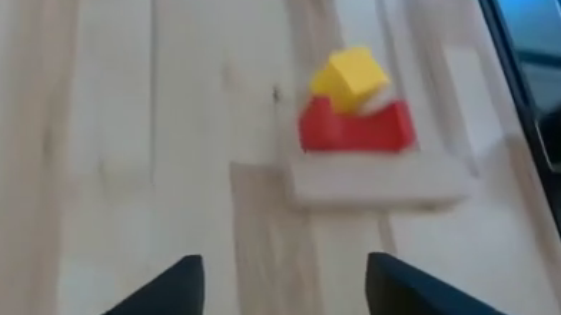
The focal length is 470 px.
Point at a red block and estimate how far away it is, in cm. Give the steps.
Location: (334, 132)
Endpoints: (299, 123), (412, 125)
Size in the image = √((412 − 299)² + (125 − 123)²) = 113 px
Real size ≈ 6.8 cm
Depth = focal length × real size ÷ size in the image = 470 × 6.8 ÷ 113 = 28.3 cm
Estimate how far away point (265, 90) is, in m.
0.292
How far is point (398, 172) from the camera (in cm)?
28.3
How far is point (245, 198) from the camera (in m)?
0.260
